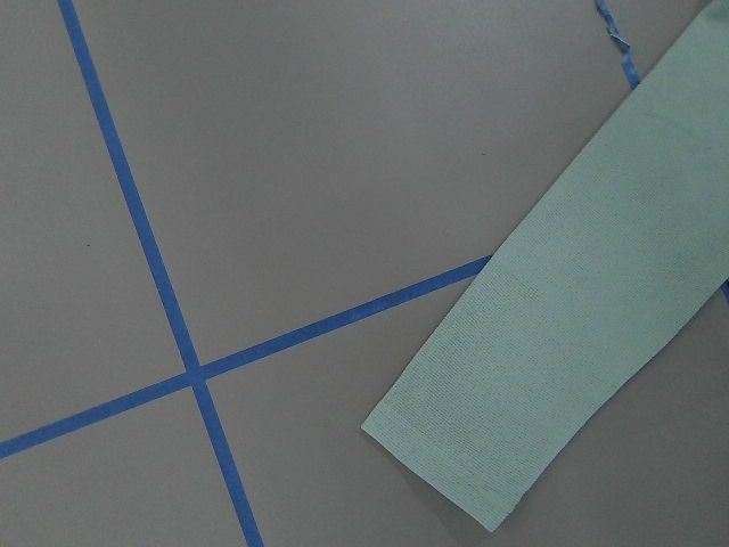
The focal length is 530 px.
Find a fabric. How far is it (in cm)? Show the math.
Position in the image: (619, 255)
Edges: (536, 206), (680, 328)
Size in the image = √((680 − 536)² + (328 − 206)²) = 189 px
Real size ≈ 14.3 cm
Depth = focal length × real size / size in the image = 530 × 14.3 / 189 = 40.1 cm
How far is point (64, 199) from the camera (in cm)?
37.4
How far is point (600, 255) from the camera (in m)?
0.403
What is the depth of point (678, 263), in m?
0.407
